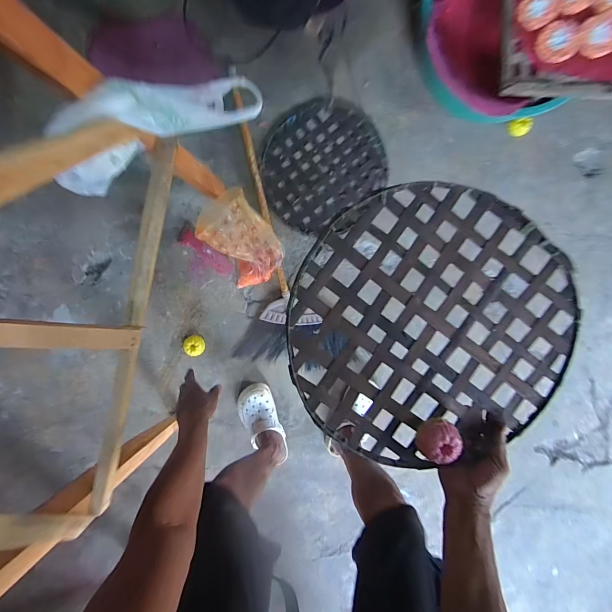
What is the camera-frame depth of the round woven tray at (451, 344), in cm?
47.6
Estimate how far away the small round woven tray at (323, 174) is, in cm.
98.8
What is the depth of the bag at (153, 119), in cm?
45.4
